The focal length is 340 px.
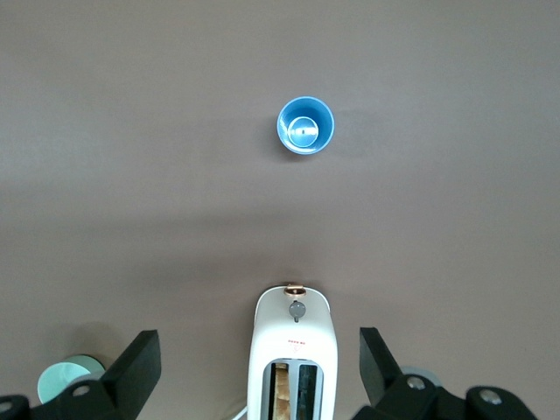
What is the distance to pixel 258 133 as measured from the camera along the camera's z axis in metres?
0.601

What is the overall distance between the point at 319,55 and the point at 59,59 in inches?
18.03

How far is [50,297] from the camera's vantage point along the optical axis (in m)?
0.660

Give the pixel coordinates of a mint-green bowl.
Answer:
(66, 377)

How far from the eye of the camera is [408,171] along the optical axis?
0.602 m

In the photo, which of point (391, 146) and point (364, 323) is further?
point (364, 323)

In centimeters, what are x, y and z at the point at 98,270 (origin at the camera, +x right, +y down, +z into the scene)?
(-35.4, 11.5, 64.8)

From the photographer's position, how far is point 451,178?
1.972ft

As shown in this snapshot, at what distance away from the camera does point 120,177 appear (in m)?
0.620

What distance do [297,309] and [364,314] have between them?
8.06 inches

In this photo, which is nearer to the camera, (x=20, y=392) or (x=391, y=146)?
(x=391, y=146)

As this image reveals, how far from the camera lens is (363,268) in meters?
0.630

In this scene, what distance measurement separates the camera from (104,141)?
61.0 centimetres

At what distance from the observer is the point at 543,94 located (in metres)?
0.575

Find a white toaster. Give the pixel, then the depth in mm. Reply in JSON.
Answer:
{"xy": [293, 359], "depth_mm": 487}

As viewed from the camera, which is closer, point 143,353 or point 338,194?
point 143,353

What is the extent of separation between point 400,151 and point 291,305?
12.88 inches

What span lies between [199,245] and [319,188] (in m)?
0.248

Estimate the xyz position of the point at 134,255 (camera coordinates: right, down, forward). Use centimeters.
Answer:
(-28.1, 8.3, 64.1)
